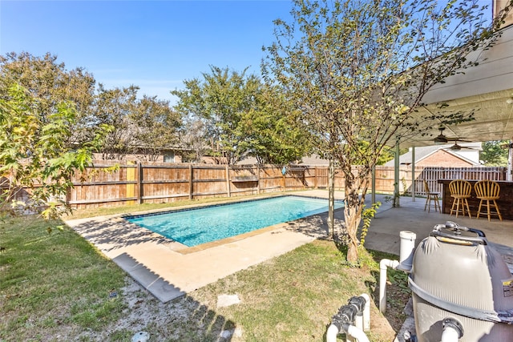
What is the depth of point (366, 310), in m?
2.195
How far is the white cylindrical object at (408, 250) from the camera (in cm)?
217.0
